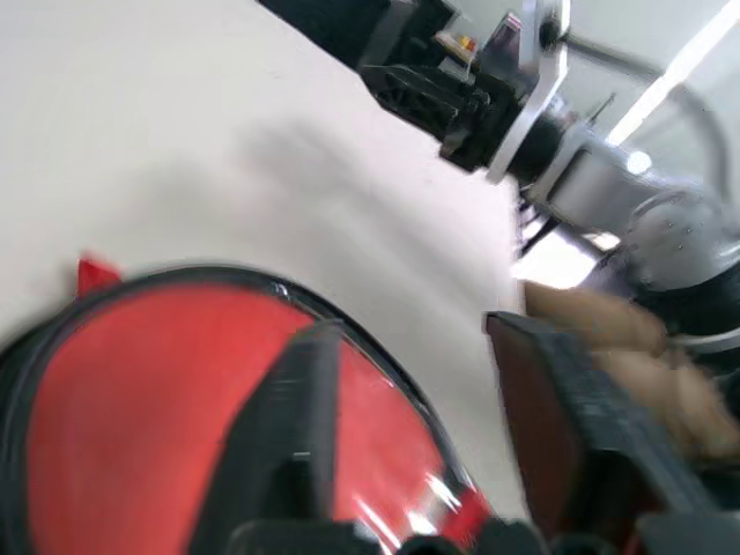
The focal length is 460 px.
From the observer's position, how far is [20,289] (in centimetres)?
18.4

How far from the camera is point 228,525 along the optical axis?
6.3 cm

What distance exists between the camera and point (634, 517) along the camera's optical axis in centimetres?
6.9

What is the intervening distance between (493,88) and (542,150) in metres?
0.050

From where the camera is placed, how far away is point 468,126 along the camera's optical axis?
290 millimetres

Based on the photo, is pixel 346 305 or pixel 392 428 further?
pixel 346 305

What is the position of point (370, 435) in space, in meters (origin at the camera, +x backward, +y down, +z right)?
(-0.203, 0.069, 0.000)

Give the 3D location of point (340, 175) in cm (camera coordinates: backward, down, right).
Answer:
(-41.2, -9.6, -2.8)

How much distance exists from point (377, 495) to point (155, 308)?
0.384 ft

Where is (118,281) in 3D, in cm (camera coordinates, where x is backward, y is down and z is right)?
(-18.3, 0.0, -10.3)

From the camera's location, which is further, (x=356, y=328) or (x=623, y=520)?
(x=356, y=328)

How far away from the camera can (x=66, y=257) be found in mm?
206

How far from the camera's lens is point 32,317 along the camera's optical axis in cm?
17.8

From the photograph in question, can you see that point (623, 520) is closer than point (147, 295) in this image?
Yes

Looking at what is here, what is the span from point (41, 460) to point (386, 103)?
10.92 inches

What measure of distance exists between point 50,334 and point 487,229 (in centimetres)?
44.1

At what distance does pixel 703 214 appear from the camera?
0.266 metres

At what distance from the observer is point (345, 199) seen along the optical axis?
38.6 centimetres

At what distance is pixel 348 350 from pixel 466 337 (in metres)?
0.133

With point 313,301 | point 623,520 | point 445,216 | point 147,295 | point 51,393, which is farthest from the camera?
point 445,216

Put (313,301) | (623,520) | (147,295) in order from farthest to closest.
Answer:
(313,301) > (147,295) > (623,520)

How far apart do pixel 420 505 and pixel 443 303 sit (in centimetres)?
18.6

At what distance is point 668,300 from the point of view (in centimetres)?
30.6
